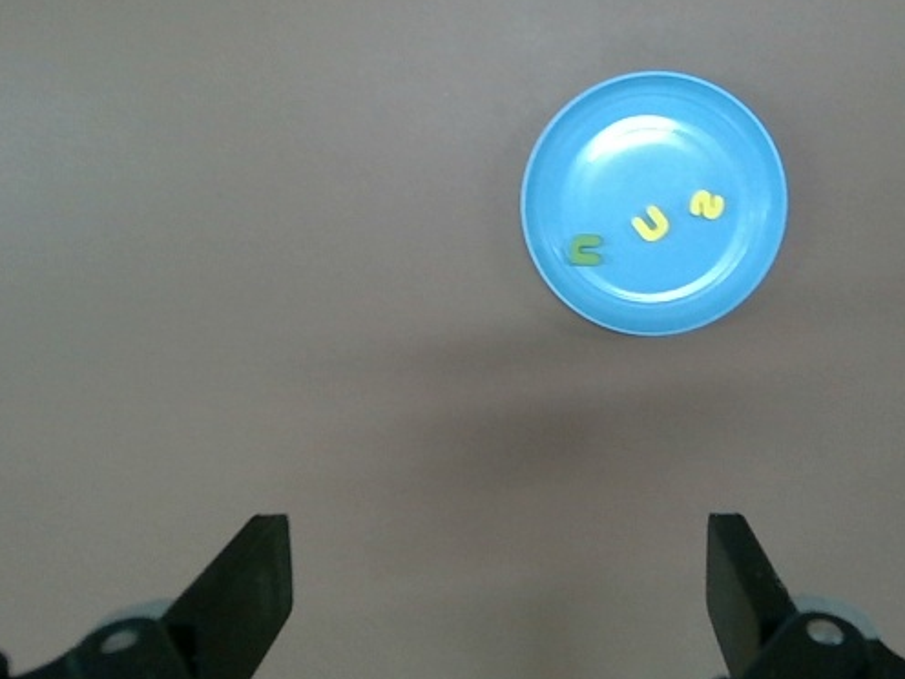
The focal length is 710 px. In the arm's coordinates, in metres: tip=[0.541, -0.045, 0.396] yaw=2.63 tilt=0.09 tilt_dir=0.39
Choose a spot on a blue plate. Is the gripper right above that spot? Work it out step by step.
Blue plate: at (655, 185)
Where the gripper would land: (560, 263)
Gap right in the image ≈ 0.074 m
Gap up in the image ≈ 0.059 m
Image right, in the arm's axes = (cos(yaw), sin(yaw)) = (cos(2.63), sin(2.63)) = (-0.872, 0.490)
Image up, in the arm's axes = (-sin(yaw), cos(yaw)) = (-0.490, -0.872)
Move = gap right × image right + gap up × image up = 0.074 × (-0.872, 0.490) + 0.059 × (-0.490, -0.872) = (-0.093, -0.015) m
Target = tip + move = (0.541, -0.045) + (-0.093, -0.015) = (0.448, -0.060) m
Length of the move = √((-0.093)² + (-0.015)²) = 0.094 m
Lined up (within 0.02 m)? 0.094 ≥ 0.02, so no
